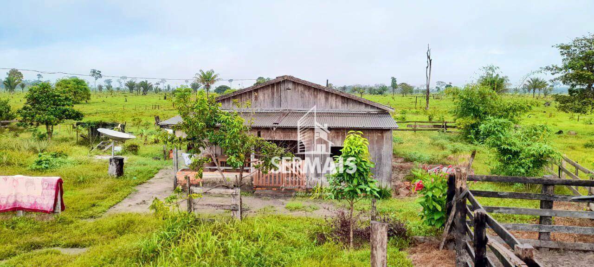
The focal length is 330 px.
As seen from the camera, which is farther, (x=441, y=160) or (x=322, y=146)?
(x=441, y=160)

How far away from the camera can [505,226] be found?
6289 mm

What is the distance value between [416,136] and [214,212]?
21.4 metres

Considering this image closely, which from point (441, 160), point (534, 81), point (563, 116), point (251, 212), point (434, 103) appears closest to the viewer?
point (251, 212)

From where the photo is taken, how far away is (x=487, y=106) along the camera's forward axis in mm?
22703

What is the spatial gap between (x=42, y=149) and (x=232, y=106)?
11226 millimetres

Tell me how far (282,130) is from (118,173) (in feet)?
25.0

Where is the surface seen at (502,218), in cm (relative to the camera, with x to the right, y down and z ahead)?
(570, 235, 916)

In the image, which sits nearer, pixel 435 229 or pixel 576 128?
pixel 435 229

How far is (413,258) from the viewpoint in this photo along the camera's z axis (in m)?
6.80

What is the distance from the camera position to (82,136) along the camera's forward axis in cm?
2269

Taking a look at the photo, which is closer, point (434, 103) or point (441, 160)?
point (441, 160)

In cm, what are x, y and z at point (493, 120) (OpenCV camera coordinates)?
(823, -56, 1386)

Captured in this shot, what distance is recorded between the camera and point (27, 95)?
21734 mm

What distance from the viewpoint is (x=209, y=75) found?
49312mm

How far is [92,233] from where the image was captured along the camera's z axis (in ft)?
28.7

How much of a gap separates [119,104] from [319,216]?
170 feet

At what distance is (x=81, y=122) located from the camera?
2461cm

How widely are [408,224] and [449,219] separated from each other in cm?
228

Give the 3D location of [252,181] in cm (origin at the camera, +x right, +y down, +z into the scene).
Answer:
(-180, 191, 1323)

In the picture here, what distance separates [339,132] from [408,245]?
646cm

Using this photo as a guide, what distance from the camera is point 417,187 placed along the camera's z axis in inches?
407

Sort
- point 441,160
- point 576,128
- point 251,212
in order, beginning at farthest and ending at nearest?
point 576,128 → point 441,160 → point 251,212
